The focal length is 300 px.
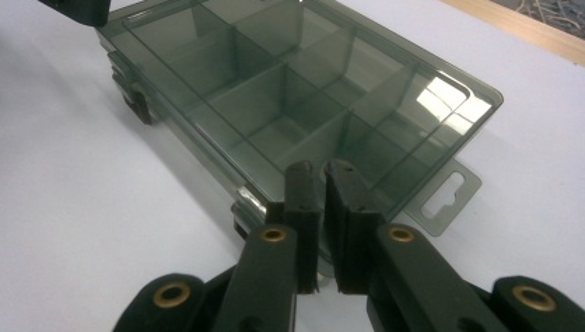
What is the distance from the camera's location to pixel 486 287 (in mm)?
146

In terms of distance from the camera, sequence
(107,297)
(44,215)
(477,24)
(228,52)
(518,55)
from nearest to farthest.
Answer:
1. (107,297)
2. (44,215)
3. (228,52)
4. (518,55)
5. (477,24)

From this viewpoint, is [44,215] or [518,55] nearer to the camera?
[44,215]

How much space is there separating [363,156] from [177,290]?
114 mm

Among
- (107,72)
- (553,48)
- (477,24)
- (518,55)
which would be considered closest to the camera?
(107,72)

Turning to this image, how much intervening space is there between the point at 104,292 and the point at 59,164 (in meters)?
0.08

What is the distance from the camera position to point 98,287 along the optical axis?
137 millimetres

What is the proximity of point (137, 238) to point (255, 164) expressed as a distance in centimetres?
8.1

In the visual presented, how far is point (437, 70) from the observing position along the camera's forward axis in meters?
0.17

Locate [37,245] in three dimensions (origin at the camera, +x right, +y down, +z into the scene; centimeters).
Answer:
(-12.4, 3.9, 14.6)

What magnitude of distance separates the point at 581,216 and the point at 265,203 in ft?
0.61

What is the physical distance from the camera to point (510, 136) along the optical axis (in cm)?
20.5

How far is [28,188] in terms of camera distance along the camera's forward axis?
0.535 feet

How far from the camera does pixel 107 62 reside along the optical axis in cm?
22.5

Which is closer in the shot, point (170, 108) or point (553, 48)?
point (170, 108)

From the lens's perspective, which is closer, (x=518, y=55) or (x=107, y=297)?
(x=107, y=297)

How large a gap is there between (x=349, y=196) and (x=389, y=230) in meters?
0.01

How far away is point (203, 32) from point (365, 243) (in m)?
0.19

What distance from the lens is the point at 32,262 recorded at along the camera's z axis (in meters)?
0.14

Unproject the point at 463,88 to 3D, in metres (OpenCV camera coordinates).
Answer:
(0.094, -0.042, 0.167)

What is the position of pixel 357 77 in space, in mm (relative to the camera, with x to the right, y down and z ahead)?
(46, -63, 216)

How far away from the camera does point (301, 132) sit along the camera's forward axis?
0.633 ft

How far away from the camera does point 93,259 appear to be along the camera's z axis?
0.471 feet
